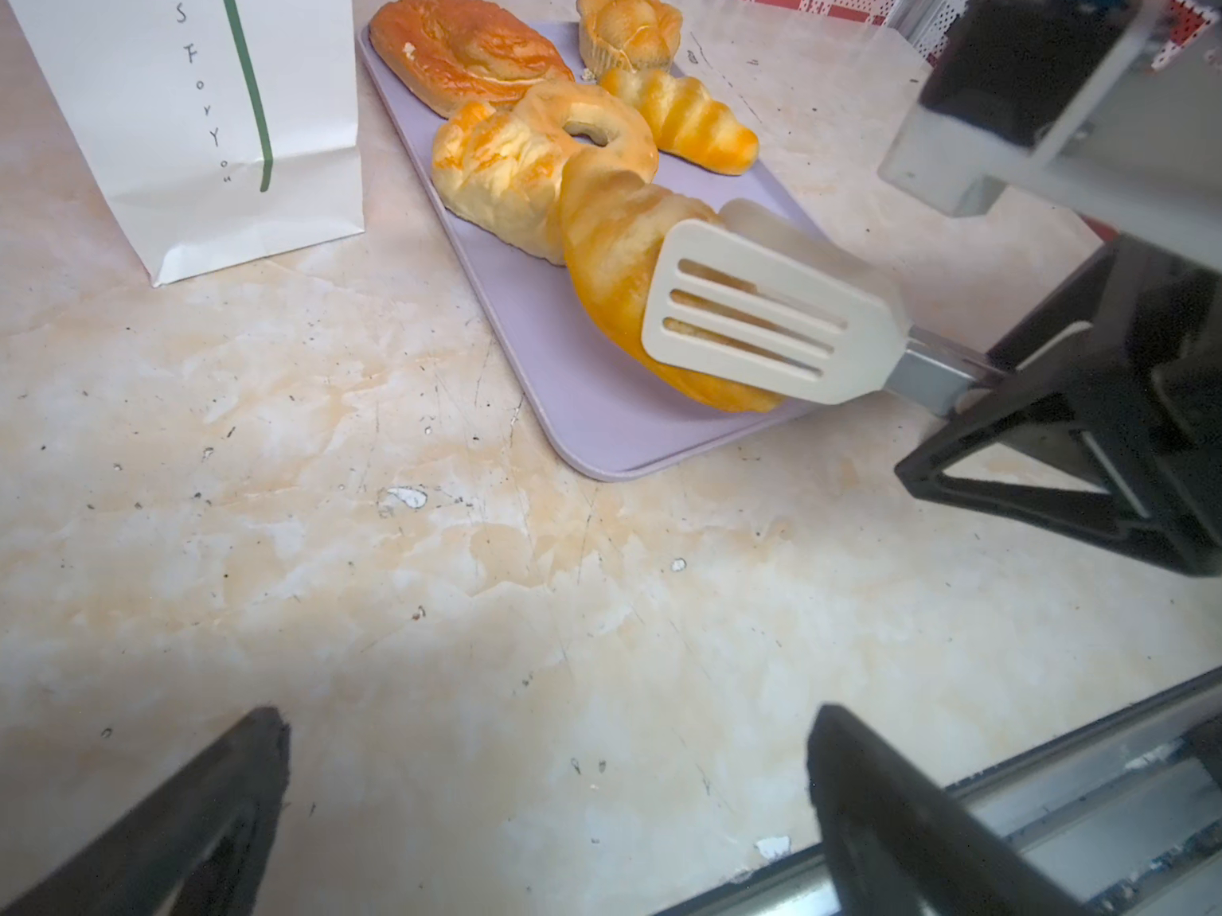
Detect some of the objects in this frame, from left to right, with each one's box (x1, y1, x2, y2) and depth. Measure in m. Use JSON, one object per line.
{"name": "purple tray", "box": [358, 22, 822, 481], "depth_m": 0.277}
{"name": "yellow twisted bread", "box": [431, 80, 658, 265], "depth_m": 0.295}
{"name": "yellow twisted bread", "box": [558, 150, 783, 412], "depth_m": 0.234}
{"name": "yellow twisted bread", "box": [600, 69, 759, 175], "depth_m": 0.398}

